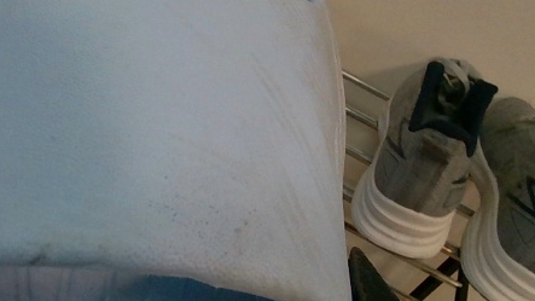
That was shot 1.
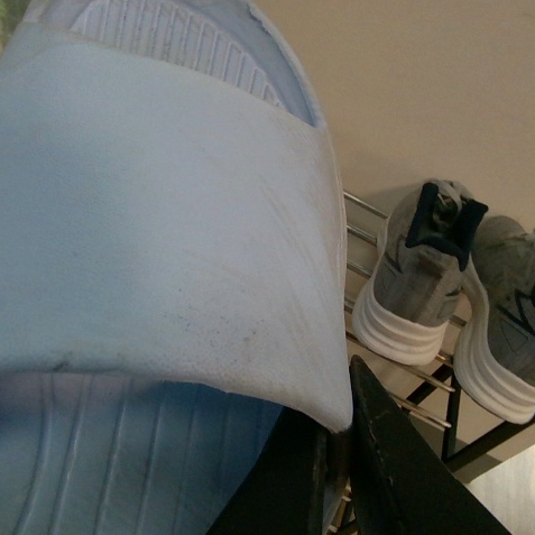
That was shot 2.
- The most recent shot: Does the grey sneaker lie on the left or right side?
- right
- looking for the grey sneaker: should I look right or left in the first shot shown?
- right
